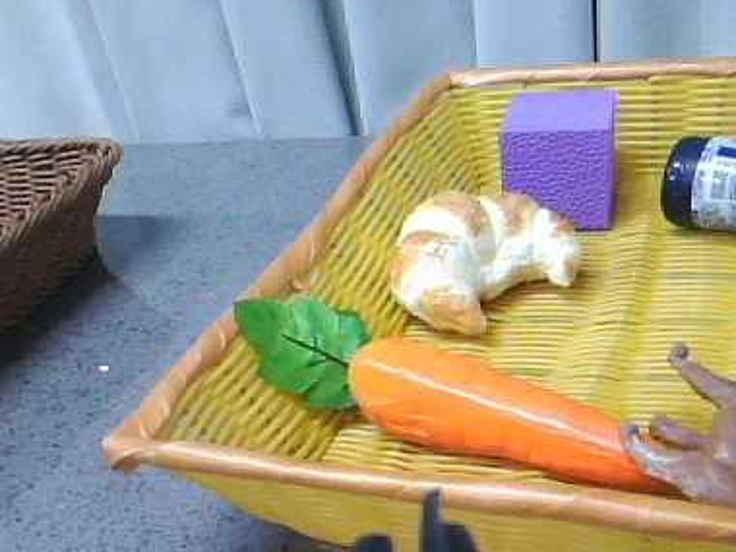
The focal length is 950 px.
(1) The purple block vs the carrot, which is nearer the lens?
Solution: the carrot
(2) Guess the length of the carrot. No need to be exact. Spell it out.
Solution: eleven centimetres
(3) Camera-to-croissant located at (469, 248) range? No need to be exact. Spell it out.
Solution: forty-seven centimetres
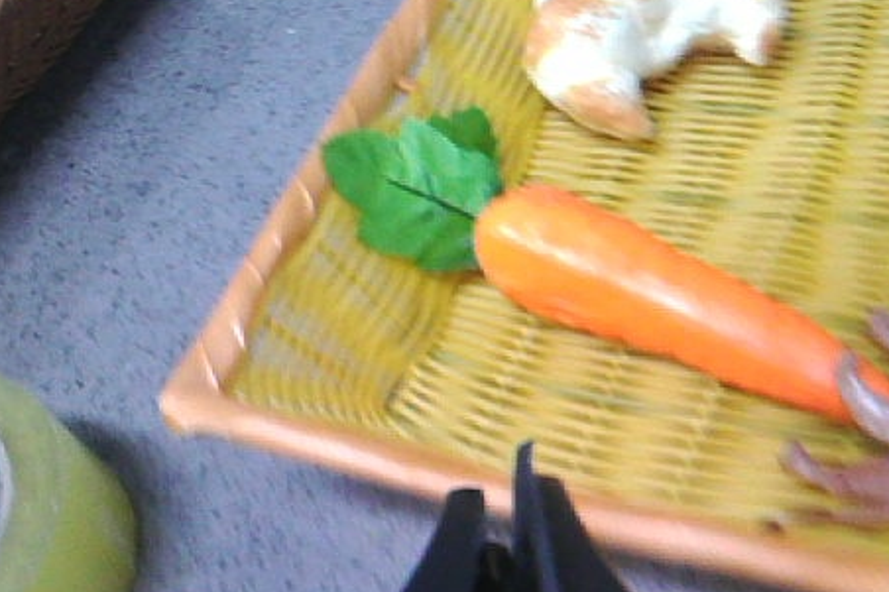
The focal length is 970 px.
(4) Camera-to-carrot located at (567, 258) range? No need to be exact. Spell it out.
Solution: twenty-nine centimetres
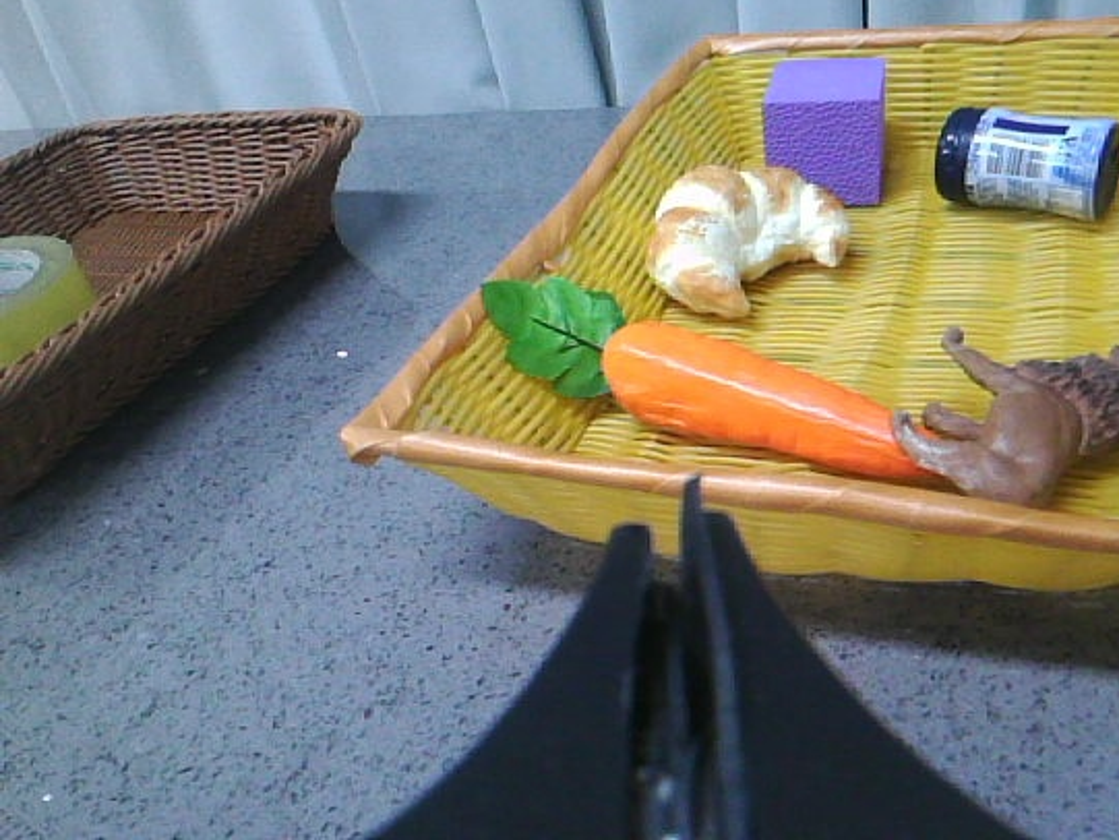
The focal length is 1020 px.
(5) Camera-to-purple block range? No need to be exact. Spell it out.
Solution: fifty-one centimetres
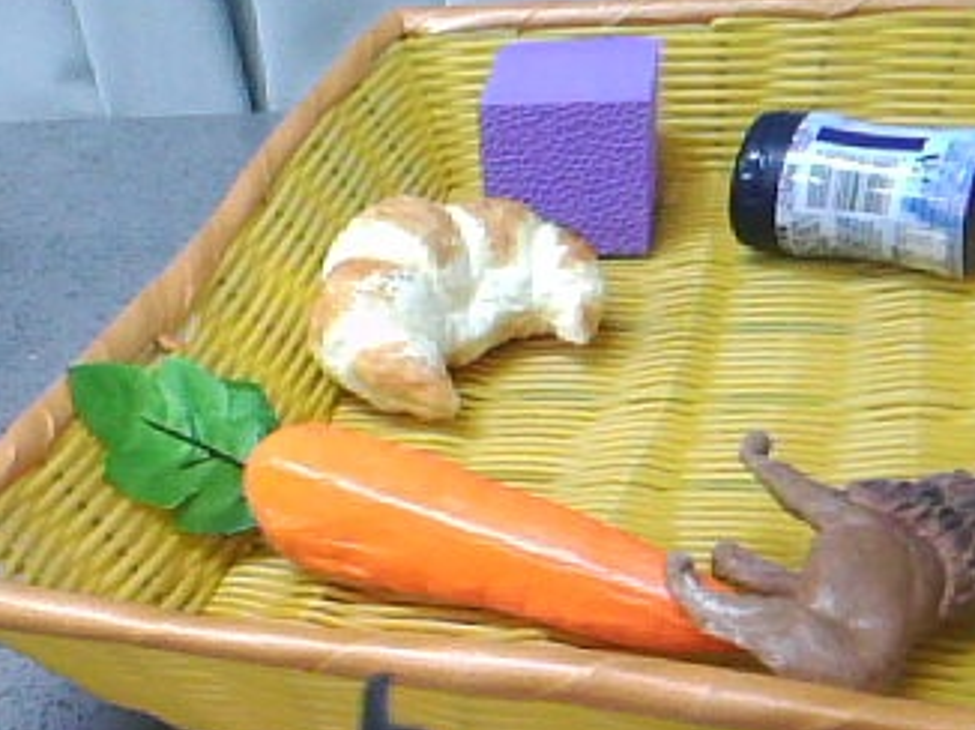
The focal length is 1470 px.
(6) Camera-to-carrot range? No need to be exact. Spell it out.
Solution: thirty-eight centimetres
